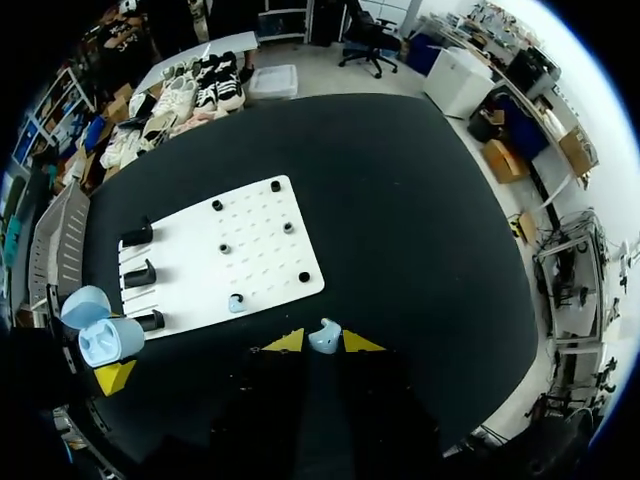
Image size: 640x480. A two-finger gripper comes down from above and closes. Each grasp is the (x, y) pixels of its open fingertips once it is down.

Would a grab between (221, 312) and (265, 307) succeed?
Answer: Yes

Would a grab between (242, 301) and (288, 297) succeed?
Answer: No

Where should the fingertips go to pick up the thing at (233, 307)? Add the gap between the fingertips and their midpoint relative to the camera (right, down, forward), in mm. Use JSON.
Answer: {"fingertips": [[229, 316], [253, 294]], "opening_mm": 39, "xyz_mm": [-92, 60, 214]}

